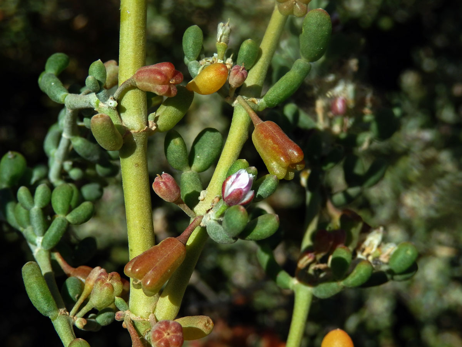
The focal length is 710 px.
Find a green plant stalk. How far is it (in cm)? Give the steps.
Pixel: (221, 169)
Edge pixels: (161, 319), (279, 14)
Apparent span = sqrt((279 - 161)**2 + (319 - 14)**2) = 327 px
Real span ~ 5.5 cm
Depth = focal length * real span / apparent span = 710 * 5.5 / 327 = 11.9 cm
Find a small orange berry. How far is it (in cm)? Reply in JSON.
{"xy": [209, 79], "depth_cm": 11.4}
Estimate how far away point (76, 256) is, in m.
0.142
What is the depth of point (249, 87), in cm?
12.4
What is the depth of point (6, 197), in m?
0.143
